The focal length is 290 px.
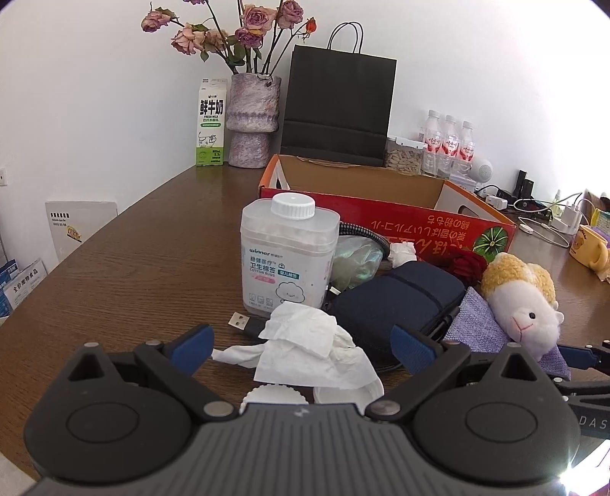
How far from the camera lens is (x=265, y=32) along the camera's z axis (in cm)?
47.3

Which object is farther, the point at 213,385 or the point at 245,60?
the point at 245,60

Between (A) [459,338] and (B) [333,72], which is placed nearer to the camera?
(A) [459,338]

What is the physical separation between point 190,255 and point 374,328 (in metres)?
0.204

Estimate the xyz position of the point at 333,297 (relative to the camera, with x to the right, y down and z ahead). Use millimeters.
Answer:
(26, 34, 234)

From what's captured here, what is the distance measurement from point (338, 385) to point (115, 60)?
1035mm

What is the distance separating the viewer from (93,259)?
0.255 m

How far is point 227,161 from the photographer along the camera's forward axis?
731 mm

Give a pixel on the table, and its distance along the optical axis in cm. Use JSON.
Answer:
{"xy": [134, 267], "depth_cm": 25.5}

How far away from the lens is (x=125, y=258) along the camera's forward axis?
26.8 cm

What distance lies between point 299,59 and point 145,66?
48.7 cm

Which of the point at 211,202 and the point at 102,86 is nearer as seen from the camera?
the point at 211,202

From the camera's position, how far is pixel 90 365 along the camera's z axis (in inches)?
2.78

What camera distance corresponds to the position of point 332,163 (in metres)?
0.484

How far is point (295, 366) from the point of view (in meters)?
0.142

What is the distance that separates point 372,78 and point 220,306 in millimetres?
629

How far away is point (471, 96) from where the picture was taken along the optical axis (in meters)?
0.663

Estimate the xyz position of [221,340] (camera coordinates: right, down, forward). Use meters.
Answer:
(-0.058, 0.061, 0.191)
